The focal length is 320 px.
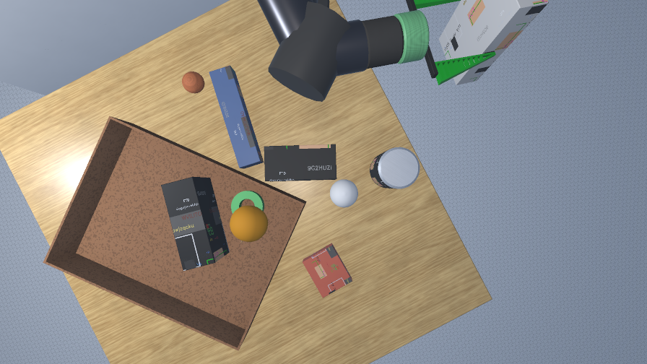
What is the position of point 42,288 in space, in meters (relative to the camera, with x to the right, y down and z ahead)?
(-1.315, 0.498, 1.491)

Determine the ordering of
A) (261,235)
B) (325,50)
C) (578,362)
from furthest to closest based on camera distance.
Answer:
(578,362) > (261,235) > (325,50)

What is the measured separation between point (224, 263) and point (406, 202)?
40.2 centimetres

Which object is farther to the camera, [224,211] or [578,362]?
[578,362]

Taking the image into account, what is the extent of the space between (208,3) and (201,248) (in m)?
0.685

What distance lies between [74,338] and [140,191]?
1.338 meters

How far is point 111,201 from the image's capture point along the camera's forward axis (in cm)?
66.7

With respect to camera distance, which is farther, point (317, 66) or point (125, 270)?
point (125, 270)

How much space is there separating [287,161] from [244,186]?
0.131m

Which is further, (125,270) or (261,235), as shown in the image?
(125,270)

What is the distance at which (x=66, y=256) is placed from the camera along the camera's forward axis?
0.640 metres

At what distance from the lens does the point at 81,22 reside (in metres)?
0.733

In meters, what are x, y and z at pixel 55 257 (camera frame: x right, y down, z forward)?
(-0.516, 0.146, 0.615)

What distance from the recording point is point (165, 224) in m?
0.666

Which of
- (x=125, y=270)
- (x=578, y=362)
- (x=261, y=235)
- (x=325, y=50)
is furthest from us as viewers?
(x=578, y=362)

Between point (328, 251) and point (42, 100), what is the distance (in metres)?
0.678

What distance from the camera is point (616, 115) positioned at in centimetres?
149.6

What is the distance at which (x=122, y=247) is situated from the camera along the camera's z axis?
2.186ft

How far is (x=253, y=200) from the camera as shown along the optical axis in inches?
25.50

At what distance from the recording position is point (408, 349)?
4.885 ft

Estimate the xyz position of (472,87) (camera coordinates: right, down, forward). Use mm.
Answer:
(700, -442, 1497)

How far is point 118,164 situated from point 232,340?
42.9cm

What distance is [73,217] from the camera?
614mm
